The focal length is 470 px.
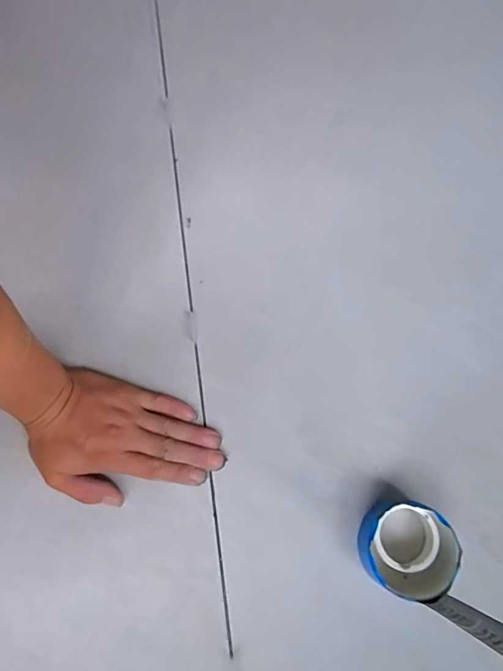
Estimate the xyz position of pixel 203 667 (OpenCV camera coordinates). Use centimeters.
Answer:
(-4.0, 27.9, 39.7)

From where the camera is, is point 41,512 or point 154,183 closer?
point 41,512

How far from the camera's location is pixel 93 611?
1.351 ft

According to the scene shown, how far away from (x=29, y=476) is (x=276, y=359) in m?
0.268

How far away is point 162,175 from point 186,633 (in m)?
0.475

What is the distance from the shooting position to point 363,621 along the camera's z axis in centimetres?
40.9

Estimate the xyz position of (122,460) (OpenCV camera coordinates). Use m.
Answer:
(-0.117, 0.113, 0.427)

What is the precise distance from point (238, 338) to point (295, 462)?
138mm

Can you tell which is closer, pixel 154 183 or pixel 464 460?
pixel 464 460

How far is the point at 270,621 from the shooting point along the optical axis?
0.407 meters

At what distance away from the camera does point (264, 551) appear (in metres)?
0.429

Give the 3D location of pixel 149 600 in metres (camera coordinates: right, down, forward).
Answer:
(-0.090, 0.234, 0.416)

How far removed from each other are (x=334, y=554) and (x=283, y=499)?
0.215 ft

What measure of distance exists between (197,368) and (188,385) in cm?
2.0

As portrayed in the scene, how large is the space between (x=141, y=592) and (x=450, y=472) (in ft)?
0.997

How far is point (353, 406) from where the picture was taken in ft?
1.546

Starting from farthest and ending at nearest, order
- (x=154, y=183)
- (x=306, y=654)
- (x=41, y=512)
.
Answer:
(x=154, y=183) → (x=41, y=512) → (x=306, y=654)

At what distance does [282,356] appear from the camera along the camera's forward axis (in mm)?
491

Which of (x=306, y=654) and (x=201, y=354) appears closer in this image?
(x=306, y=654)

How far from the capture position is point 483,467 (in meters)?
0.453

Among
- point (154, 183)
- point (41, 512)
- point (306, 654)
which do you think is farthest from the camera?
point (154, 183)

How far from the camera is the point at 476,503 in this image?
440mm

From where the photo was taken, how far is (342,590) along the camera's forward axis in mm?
416
